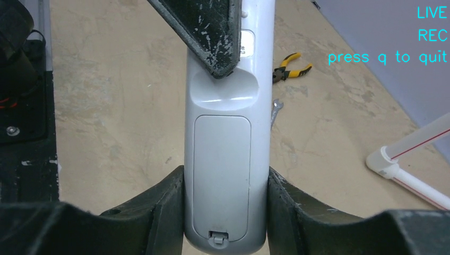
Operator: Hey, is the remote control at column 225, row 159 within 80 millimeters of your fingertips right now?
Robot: yes
